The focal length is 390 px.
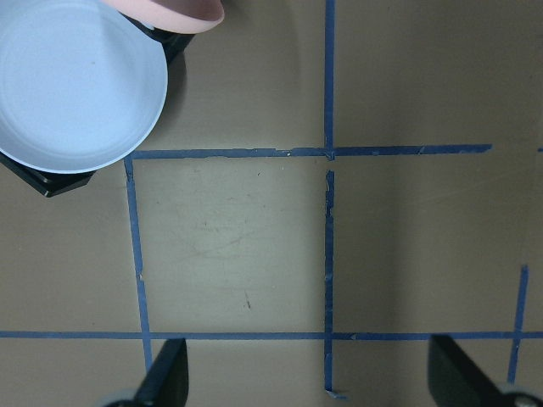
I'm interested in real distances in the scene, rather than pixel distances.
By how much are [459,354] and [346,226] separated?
0.354 metres

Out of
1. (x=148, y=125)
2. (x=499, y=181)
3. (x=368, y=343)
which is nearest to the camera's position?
(x=148, y=125)

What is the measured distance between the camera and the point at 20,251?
50.2cm

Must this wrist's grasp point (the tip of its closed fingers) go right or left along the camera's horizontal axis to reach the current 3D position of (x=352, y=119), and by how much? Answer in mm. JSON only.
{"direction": "right", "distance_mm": 78}

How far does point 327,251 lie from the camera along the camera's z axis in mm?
488

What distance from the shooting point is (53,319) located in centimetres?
52.2

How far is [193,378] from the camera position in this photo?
0.535 metres

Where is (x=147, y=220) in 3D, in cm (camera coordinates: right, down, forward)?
(-15.7, 1.8, 48.8)

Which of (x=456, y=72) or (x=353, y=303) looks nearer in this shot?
(x=456, y=72)

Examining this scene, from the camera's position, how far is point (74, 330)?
52.5 cm

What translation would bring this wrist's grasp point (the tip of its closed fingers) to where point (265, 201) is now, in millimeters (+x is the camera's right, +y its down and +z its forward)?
(-23, -62, 317)

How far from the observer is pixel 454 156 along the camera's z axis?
0.456 meters

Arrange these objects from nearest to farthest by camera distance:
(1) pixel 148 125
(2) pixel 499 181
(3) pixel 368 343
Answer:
(1) pixel 148 125, (2) pixel 499 181, (3) pixel 368 343

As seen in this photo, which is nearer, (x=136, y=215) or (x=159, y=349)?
(x=136, y=215)

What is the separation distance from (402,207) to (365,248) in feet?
0.219

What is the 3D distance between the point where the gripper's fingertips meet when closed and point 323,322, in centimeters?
36.6

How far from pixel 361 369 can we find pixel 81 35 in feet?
1.723

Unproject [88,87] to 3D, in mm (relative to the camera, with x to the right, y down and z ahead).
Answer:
(-204, -130, 433)

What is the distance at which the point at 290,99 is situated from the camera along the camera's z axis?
0.449 meters

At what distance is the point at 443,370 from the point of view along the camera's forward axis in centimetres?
13.3

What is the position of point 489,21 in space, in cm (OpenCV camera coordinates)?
(23.2, -19.8, 42.2)

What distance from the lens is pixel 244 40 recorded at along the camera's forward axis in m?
0.436

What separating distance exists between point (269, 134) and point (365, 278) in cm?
21.5

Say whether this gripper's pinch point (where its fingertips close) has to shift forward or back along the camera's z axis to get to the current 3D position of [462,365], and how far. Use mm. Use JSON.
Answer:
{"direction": "back", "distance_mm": 38}

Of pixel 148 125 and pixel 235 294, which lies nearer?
pixel 148 125

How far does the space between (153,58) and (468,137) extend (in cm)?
36.0

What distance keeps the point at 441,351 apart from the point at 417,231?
364mm
